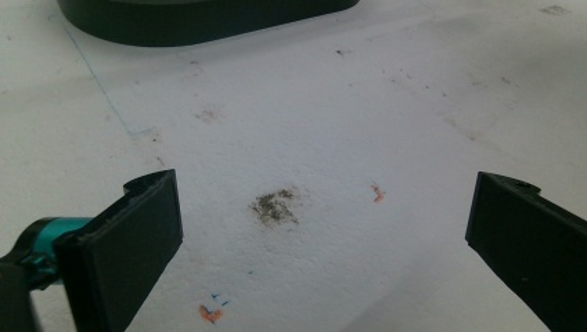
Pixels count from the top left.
In this photo, of the point at [188, 137] and the point at [65, 210], the one closer to the camera is the point at [65, 210].
Measured from the camera, the point at [537, 273] is 2.8 inches away.
The range from the camera to the point at [385, 85] is 9.0 inches.
Out of the point at [190, 306] and the point at [344, 65], closest to the camera is the point at [190, 306].
distance from the point at [537, 273] to the point at [65, 210] is roughly 6.7 inches
Judging by eye, the point at [298, 176] is 6.4 inches from the camera.
